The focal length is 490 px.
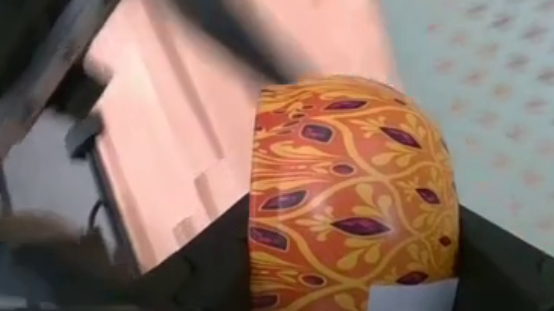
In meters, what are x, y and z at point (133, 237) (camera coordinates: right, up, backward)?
(-0.141, -0.080, -0.492)

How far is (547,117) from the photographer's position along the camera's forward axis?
0.16 metres

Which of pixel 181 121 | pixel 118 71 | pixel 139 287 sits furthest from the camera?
pixel 118 71

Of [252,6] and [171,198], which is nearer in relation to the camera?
[252,6]

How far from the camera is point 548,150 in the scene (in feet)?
0.52

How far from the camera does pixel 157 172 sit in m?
0.48

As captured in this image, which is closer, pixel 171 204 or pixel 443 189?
pixel 443 189

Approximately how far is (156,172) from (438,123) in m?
0.35

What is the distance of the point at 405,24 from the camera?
0.19m

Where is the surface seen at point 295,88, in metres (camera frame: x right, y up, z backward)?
(0.004, 0.013, -0.095)

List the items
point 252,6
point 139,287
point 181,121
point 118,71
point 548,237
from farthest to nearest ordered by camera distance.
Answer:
point 118,71 > point 181,121 > point 252,6 > point 548,237 > point 139,287

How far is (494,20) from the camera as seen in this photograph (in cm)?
17.0

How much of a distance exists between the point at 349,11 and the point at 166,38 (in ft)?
0.65

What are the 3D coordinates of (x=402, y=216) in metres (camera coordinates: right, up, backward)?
(0.020, -0.010, -0.078)

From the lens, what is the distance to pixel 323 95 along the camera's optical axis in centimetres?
9.0

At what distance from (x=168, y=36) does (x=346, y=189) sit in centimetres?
43.7

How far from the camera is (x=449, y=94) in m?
0.18

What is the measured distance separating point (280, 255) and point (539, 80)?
0.13 m

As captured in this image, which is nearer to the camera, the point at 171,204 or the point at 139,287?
the point at 139,287

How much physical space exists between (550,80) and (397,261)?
11.8cm

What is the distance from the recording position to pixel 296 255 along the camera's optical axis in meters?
0.08

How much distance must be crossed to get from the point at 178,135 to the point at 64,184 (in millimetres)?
181

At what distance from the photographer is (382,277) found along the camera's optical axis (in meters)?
0.08
